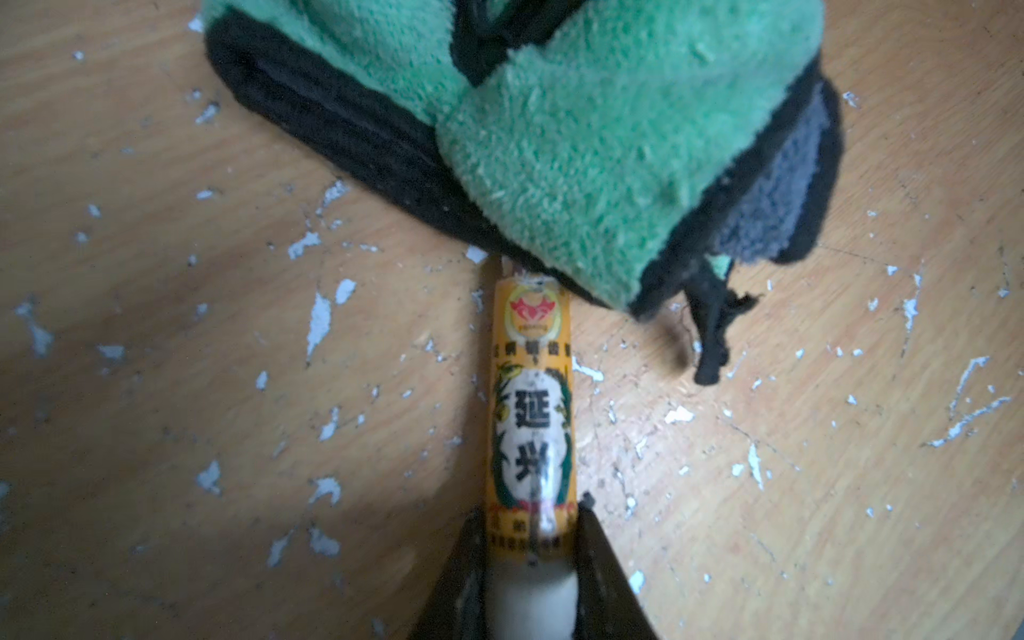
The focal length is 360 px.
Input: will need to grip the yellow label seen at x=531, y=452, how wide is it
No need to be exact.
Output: 2 centimetres
